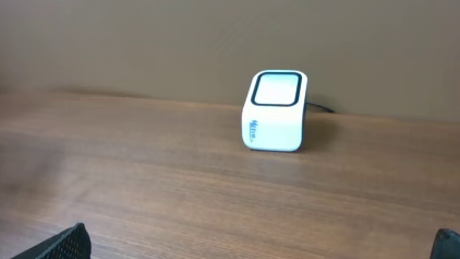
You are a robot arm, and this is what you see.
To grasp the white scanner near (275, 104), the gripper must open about 9.0 cm.
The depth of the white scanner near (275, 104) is 52.5 cm.
